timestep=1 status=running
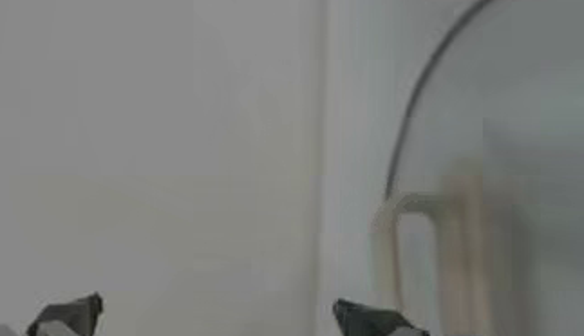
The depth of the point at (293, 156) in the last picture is 561 mm.
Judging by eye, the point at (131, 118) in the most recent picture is 526 mm from the camera.
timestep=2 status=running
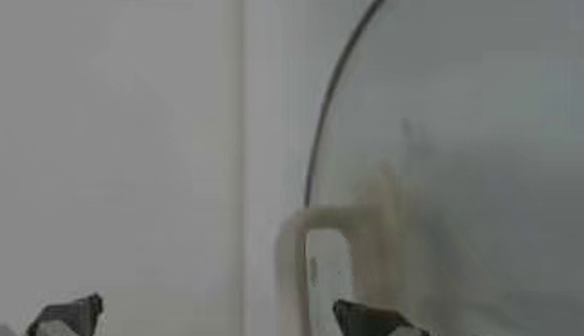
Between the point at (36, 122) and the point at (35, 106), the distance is 13 mm.
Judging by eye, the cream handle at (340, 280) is 314 mm from the camera.
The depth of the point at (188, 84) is 493 mm.
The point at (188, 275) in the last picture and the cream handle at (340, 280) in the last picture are 224 mm apart.
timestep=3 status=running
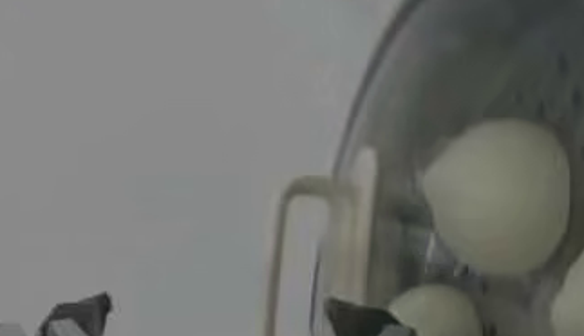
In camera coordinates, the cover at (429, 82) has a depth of 353 mm.
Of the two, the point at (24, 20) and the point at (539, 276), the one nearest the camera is the point at (539, 276).
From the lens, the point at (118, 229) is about 584 mm away.
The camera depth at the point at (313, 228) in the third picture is 624 mm.
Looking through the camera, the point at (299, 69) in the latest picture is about 658 mm away.
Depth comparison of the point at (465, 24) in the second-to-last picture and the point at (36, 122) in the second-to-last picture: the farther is the point at (36, 122) in the second-to-last picture.
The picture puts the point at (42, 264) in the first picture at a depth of 514 mm.
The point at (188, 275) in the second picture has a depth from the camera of 505 mm.
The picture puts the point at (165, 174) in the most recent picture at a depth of 606 mm.
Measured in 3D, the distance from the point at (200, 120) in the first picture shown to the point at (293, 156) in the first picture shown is 94 mm.
